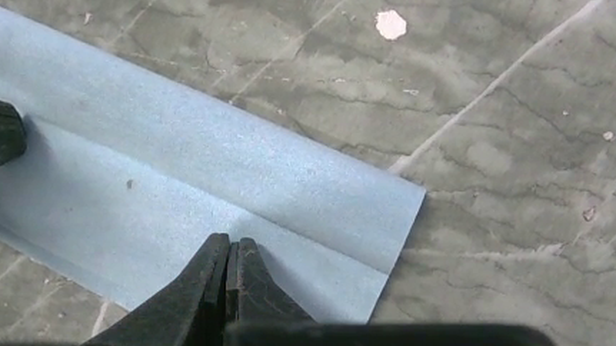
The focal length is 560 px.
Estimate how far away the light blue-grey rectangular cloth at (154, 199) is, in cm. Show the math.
Actual size ≈ 6.7 cm
Opposite edges: (111, 300), (200, 93)
Size in pixels = √((200 - 111)² + (300 - 93)²) = 225 px
Depth = focal length · actual size / size in pixels = 560 · 6.7 / 225 = 16.7 cm
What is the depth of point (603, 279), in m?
0.130
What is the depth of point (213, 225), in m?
0.156
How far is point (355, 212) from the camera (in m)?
0.142
